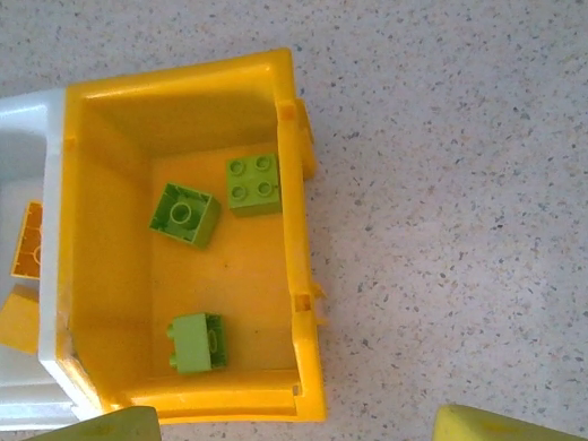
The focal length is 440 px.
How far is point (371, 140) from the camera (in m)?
0.276
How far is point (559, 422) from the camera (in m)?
0.232
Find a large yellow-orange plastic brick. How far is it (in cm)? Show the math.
Position in the image: (14, 328)
Edges: (10, 346), (31, 289)
Apparent size = sqrt((31 - 10)^2 + (346 - 289)^2) = 61 px
Physical size: about 3.7 cm
Depth = focal length * physical size / apparent size = 440 * 3.7 / 61 = 26.7 cm
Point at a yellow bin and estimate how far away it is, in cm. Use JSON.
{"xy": [145, 130], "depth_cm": 25.6}
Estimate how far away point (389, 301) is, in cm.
25.8
